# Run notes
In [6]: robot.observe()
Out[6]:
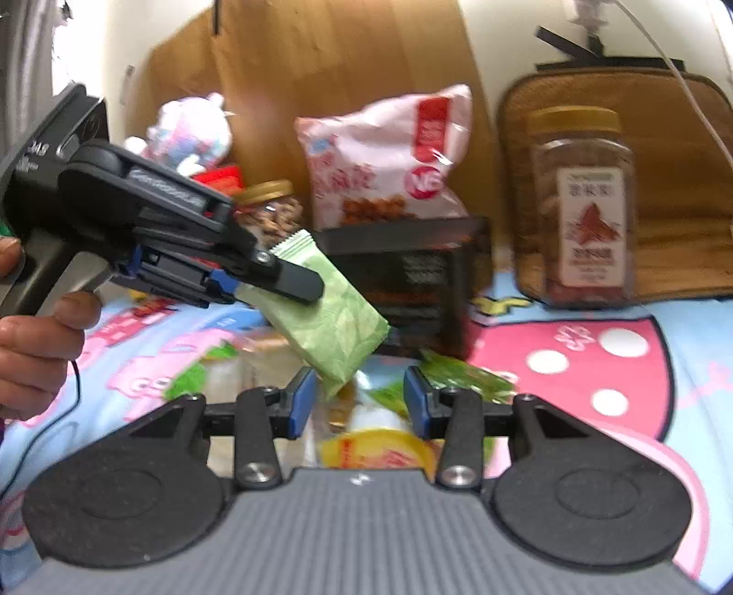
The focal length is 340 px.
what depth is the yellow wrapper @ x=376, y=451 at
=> approximately 5.4 inches
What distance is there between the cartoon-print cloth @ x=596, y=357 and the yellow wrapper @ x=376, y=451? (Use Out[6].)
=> approximately 6.7 inches
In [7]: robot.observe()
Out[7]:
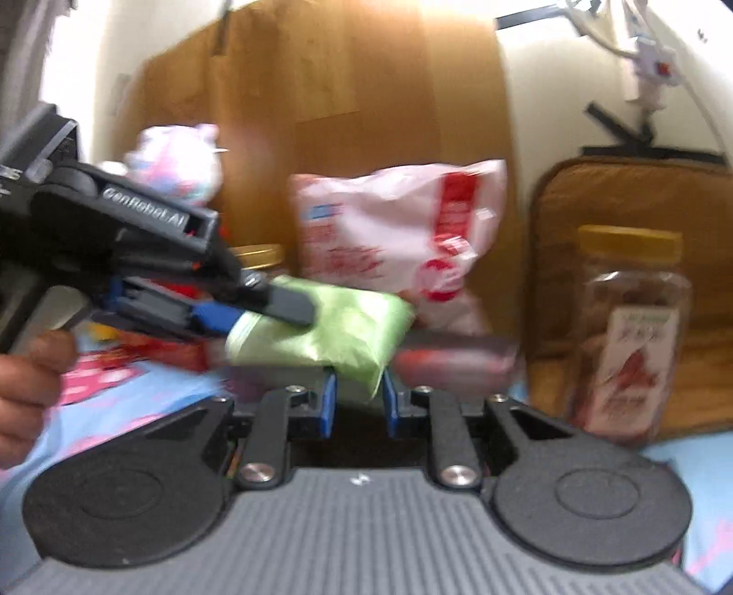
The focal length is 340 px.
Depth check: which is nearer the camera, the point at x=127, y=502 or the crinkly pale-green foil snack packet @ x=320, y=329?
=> the point at x=127, y=502
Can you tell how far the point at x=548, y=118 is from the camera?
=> approximately 11.6 inches
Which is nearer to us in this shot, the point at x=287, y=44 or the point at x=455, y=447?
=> the point at x=455, y=447
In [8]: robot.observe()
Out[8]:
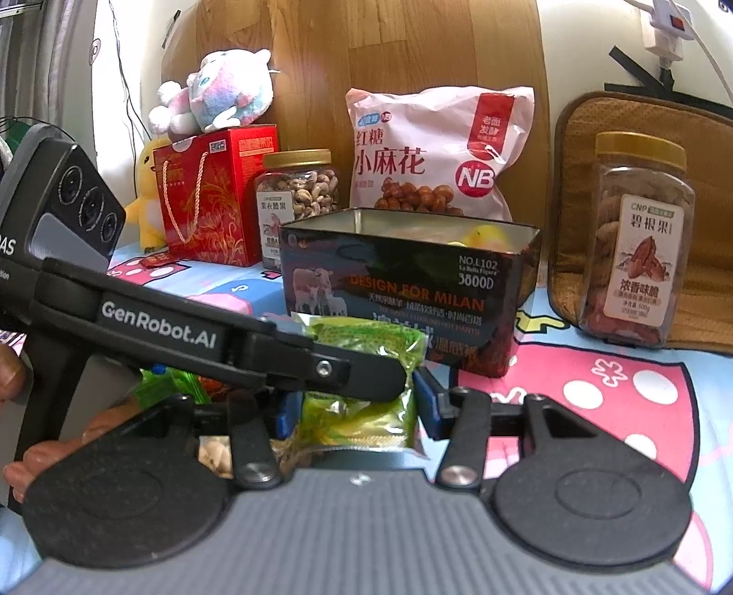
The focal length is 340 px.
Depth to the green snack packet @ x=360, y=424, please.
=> approximately 4.7 inches
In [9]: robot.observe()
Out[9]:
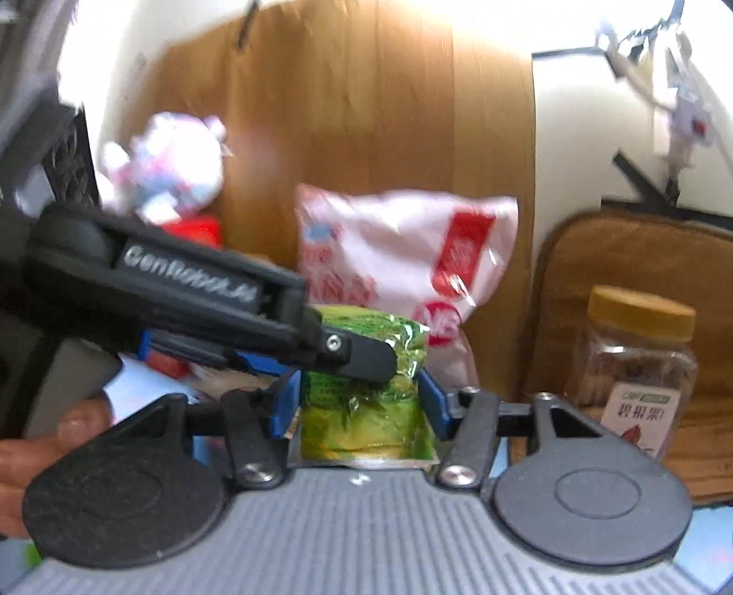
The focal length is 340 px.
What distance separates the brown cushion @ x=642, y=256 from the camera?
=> approximately 9.9 inches
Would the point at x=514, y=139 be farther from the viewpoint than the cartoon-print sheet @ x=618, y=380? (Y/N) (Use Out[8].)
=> Y
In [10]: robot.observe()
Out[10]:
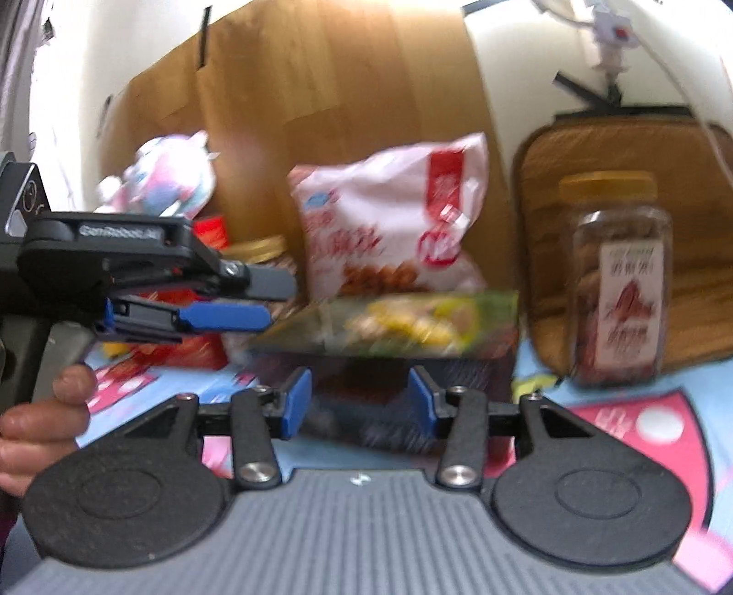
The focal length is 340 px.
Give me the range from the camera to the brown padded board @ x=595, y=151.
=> approximately 11.4 inches
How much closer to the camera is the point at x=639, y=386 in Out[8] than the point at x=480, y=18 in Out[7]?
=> 4.1 inches
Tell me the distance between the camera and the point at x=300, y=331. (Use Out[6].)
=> approximately 7.0 inches
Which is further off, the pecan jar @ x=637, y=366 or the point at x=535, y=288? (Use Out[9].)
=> the point at x=535, y=288
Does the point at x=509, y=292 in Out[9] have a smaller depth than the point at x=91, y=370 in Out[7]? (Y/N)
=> Y
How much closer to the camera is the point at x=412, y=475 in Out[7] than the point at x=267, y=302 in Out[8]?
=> 11.3 inches
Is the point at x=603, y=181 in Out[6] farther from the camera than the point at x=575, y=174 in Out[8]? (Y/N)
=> N
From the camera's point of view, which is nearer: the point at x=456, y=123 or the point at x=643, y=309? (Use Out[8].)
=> the point at x=643, y=309
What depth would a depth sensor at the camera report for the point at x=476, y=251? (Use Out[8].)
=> approximately 7.6 inches
